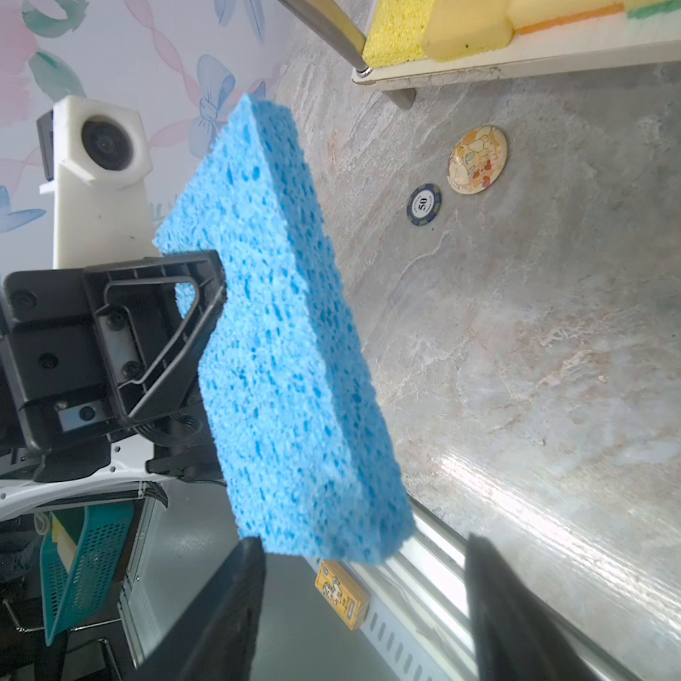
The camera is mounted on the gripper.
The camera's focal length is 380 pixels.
Prompt: What's the left-right separation from the fingertips to the poker chip at (x=424, y=204)? Tell me briefly.
Response: Maybe 0.066 meters right.

Prompt: What's the left-right separation from the fingertips to the yellow sponge at (x=469, y=26)? Tell me briefly.
Response: Maybe 0.080 meters right.

Prompt: Report the distance the yellow sponge at (x=469, y=26) lies ahead of the fingertips along the gripper's heading. Tell me briefly.
Response: 0.274 meters ahead.

